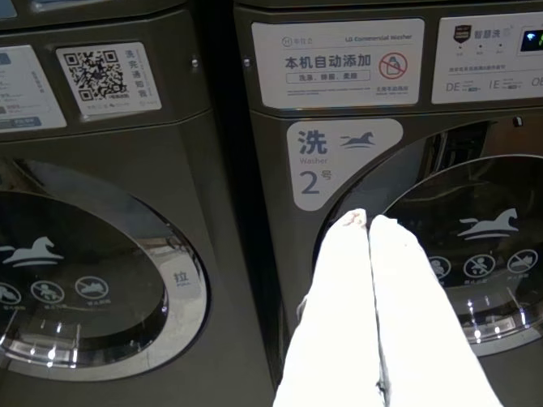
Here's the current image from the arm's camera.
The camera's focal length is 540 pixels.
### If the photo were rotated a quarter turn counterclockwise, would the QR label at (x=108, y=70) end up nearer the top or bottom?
bottom

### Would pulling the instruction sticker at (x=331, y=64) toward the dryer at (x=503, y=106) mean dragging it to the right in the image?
yes

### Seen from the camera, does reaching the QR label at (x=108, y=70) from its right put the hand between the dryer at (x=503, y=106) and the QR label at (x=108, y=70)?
yes

